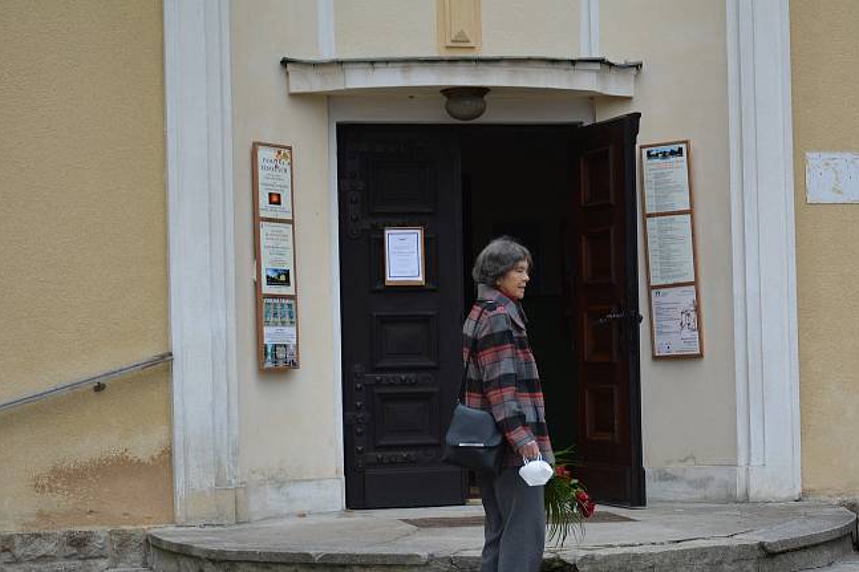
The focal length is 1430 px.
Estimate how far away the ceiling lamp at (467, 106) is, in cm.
953.9
